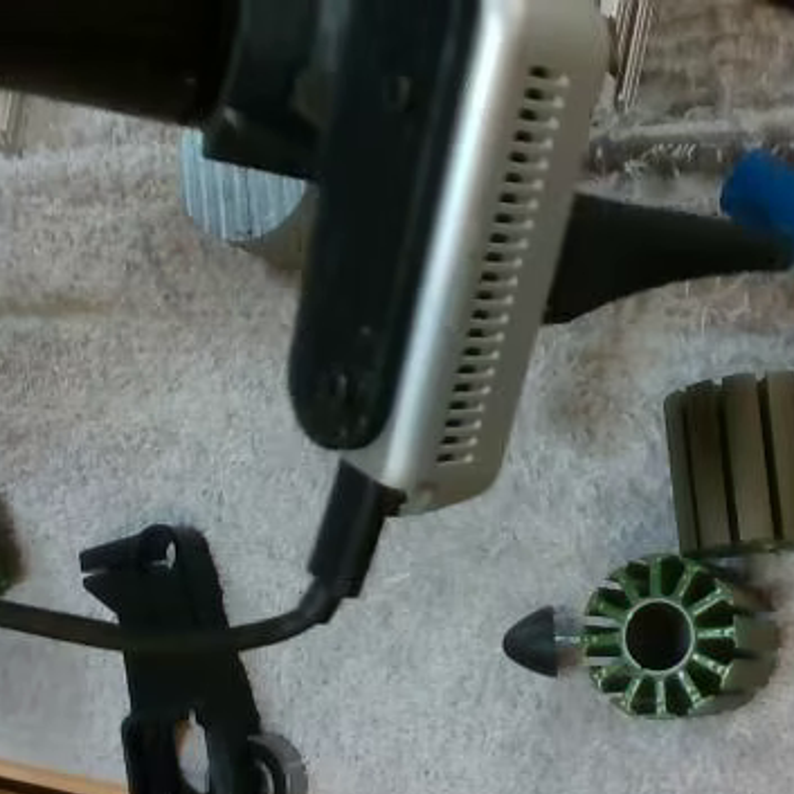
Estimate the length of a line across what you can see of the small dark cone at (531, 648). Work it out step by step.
Actual span ≈ 1.6 cm
Opposite edges: (531, 612), (531, 669)
Span in pixels = 669 − 612 = 57 px
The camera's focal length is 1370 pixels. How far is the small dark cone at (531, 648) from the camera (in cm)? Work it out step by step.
Distance from the camera = focal length × actual span / span in pixels = 1370 × 1.6 / 57 = 38.5 cm
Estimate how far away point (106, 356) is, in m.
0.45
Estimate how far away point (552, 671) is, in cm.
37.0
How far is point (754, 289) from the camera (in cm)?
36.4
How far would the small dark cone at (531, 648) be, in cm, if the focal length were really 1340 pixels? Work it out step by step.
Distance from the camera = focal length × actual span / span in pixels = 1340 × 1.6 / 57 = 37.6 cm
